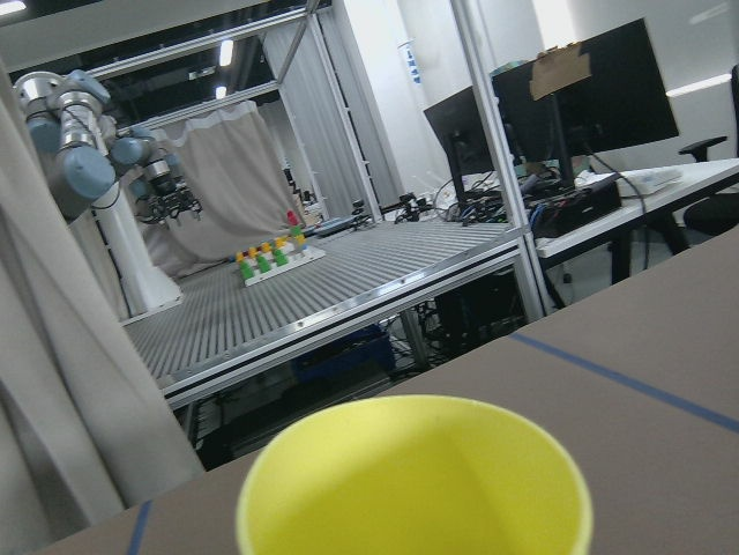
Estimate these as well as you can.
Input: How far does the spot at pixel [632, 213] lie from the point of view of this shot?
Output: 128.8 centimetres
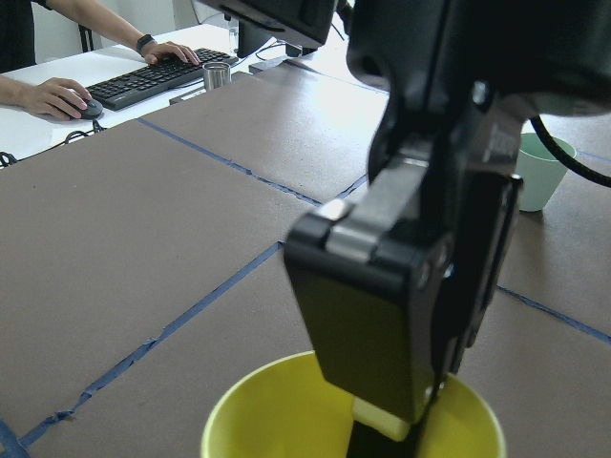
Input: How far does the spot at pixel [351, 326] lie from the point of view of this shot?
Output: 12.3 centimetres
